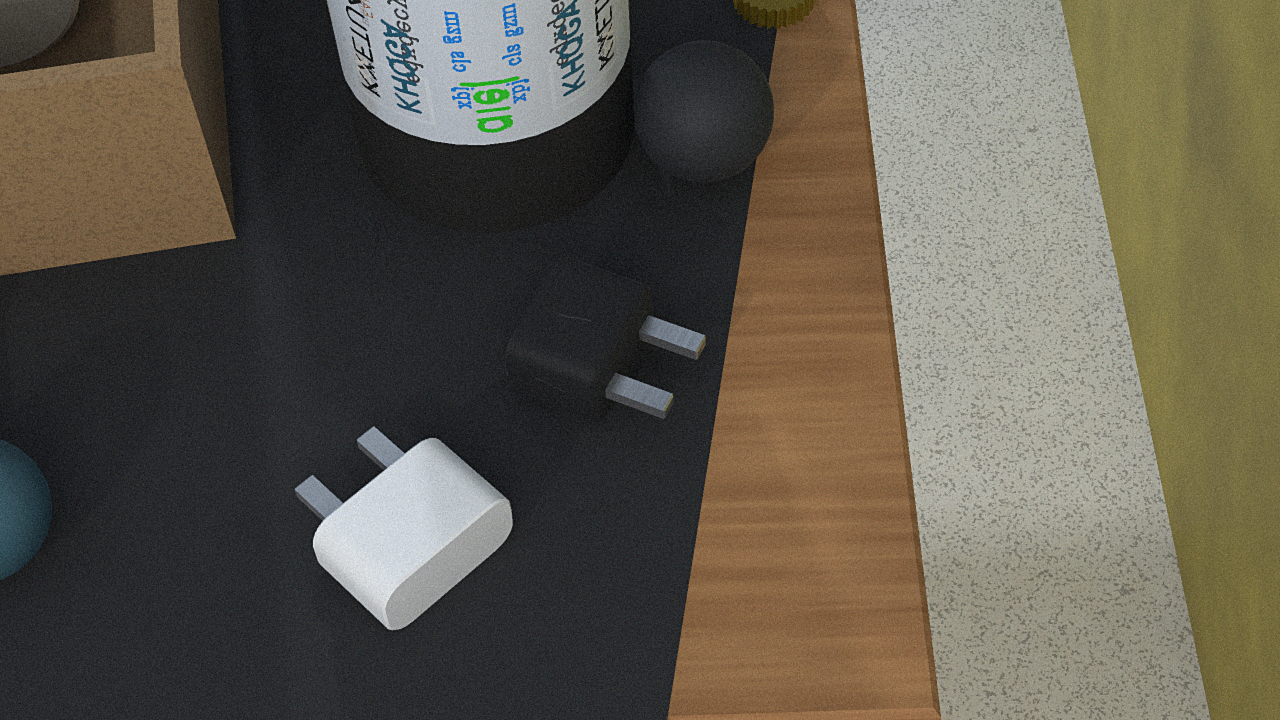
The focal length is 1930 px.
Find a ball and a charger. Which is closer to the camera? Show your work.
Ball: at (703, 111), depth ≈ 56.5 cm
Charger: at (407, 527), depth ≈ 50.3 cm
Comparison: 50.3 < 56.5
Closer to the camera: charger
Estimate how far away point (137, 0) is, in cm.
64.9
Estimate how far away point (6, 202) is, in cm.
56.1
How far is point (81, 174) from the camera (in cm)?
55.7
